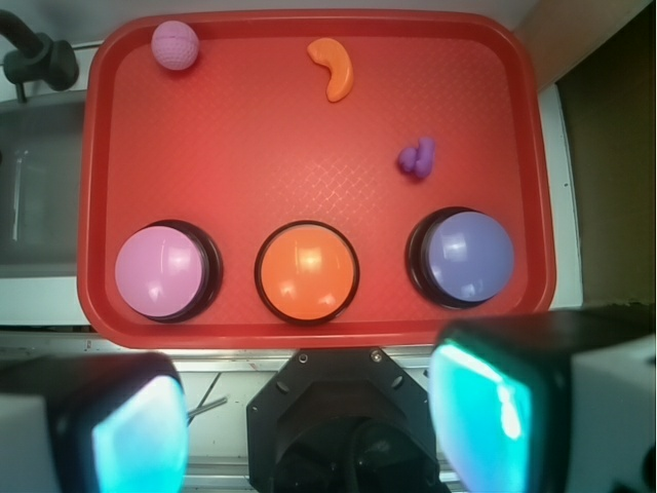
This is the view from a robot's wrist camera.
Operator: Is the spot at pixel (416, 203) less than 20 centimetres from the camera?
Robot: No.
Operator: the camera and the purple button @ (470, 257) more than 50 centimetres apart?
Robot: No.
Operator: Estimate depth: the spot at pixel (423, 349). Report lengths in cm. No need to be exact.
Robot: It's 29 centimetres away.
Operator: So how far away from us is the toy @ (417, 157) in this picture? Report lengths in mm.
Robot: The toy @ (417, 157) sits about 273 millimetres away.
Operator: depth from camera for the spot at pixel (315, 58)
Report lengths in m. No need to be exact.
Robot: The camera is 0.30 metres from the spot at pixel (315, 58).
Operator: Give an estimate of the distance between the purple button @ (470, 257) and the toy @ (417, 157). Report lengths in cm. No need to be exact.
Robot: approx 9 centimetres
